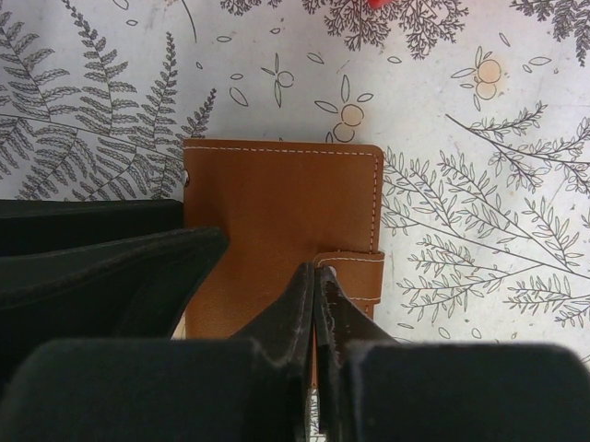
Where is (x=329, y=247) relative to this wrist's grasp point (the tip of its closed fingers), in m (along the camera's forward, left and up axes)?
(0.010, -0.006, 0.009)

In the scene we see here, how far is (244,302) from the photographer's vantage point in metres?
0.169

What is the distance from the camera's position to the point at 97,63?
167 millimetres

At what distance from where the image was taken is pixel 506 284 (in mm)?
178

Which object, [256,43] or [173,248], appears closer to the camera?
[173,248]

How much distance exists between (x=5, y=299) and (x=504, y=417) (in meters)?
0.098

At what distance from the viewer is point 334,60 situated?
0.539ft

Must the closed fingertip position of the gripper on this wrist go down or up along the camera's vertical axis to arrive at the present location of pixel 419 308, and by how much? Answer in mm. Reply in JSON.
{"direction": "down", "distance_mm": 20}

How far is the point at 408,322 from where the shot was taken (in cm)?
18.2

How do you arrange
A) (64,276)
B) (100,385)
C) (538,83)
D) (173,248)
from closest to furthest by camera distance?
(100,385) < (64,276) < (173,248) < (538,83)

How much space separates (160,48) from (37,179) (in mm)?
77

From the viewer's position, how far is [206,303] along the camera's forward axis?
0.561 feet

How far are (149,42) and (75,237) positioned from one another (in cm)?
8.4

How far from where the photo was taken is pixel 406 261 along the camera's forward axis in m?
0.177

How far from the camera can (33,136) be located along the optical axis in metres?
0.172

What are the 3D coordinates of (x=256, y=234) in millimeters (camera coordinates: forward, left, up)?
(162, 15, -5)

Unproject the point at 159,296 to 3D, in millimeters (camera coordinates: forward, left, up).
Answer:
(138, 46, -26)

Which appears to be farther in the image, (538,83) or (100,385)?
(538,83)

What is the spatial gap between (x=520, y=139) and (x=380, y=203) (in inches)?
2.79

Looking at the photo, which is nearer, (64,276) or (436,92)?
(64,276)

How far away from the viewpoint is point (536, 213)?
0.172m

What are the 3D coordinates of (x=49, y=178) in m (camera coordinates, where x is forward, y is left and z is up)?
(0.175, 0.104, 0.018)

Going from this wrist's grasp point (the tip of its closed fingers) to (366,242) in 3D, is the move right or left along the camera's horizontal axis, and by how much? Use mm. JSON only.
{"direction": "right", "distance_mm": 21}

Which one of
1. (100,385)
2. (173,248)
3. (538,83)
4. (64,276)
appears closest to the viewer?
(100,385)

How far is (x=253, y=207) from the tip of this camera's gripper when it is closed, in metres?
0.036

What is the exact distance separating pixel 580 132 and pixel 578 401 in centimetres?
18.0

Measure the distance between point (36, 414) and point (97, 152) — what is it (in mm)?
162
